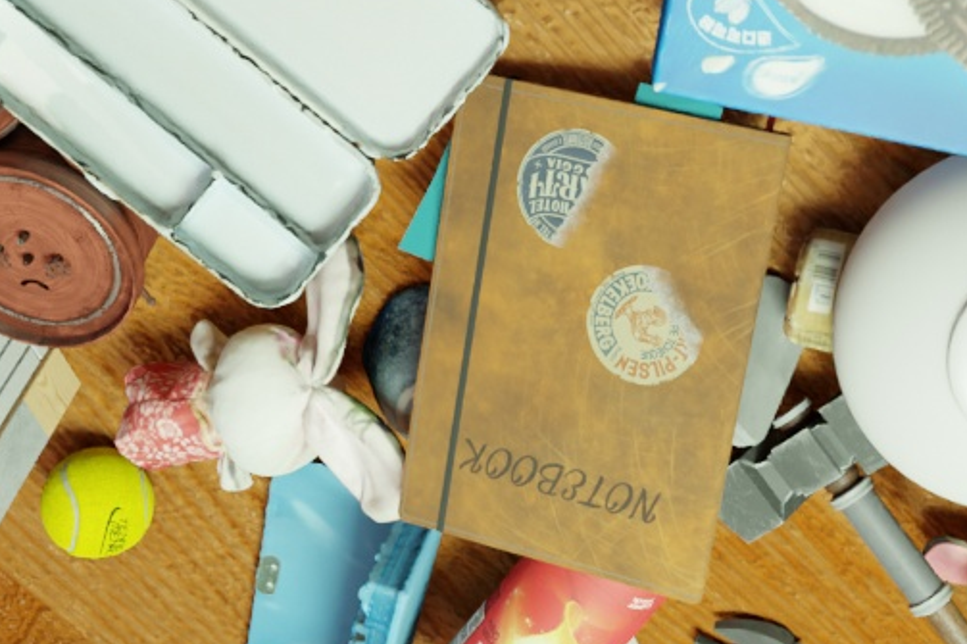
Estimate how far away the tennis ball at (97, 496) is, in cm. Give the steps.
Edges: (40, 502), (155, 502)
Actual span: about 6.9 cm
Apparent span = 155 - 40 = 115 px
Focal length: about 1760 px
Depth = focal length * actual span / apparent span = 1760 * 6.9 / 115 = 105.6 cm
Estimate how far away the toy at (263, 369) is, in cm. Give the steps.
Edges: (114, 442), (399, 444)
Actual span: about 15.5 cm
Apparent span = sqrt((399 - 114)^2 + (444 - 442)^2) = 285 px
Depth = focal length * actual span / apparent span = 1760 * 15.5 / 285 = 95.7 cm
